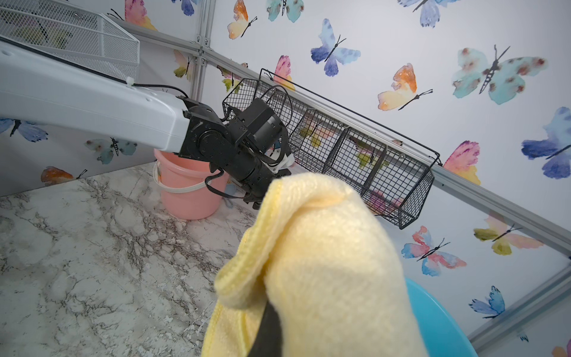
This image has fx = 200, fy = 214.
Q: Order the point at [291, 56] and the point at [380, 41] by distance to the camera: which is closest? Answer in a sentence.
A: Comparing how far the point at [291, 56] and the point at [380, 41] are from the camera, the nearer is the point at [380, 41].
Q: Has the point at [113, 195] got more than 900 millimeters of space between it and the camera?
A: No.
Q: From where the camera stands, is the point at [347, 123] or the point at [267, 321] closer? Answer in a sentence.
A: Between the point at [347, 123] and the point at [267, 321], the one that comes first in depth is the point at [267, 321].
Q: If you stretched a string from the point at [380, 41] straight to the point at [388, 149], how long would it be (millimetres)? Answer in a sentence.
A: The distance of the point at [380, 41] from the point at [388, 149] is about 257 millimeters.
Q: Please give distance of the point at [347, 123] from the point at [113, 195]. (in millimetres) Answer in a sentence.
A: A string stretched from the point at [347, 123] to the point at [113, 195] would measure 694 millimeters.
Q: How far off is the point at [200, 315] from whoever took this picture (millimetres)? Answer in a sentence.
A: The picture puts the point at [200, 315] at a depth of 415 millimeters.
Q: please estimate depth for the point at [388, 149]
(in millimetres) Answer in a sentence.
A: The point at [388, 149] lies at roughly 537 millimeters from the camera.
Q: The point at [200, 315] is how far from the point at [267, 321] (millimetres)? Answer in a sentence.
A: The vector from the point at [267, 321] to the point at [200, 315] has a length of 452 millimeters.
